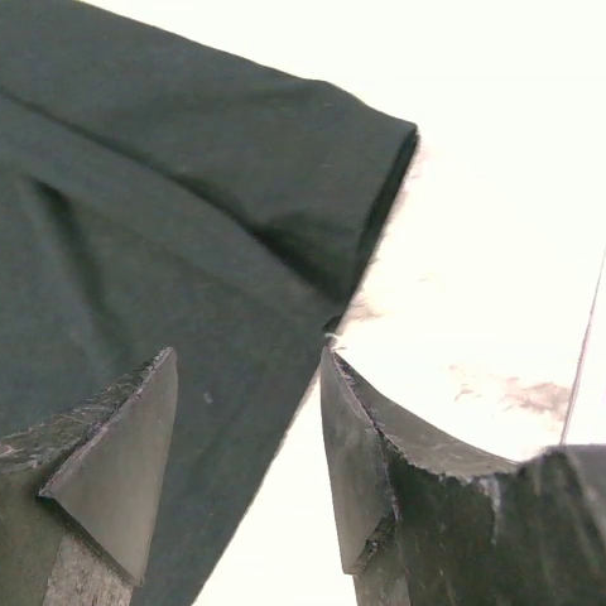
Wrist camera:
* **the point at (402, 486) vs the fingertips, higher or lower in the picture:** lower
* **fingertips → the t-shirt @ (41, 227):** 15.6 cm
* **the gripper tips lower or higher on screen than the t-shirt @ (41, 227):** lower
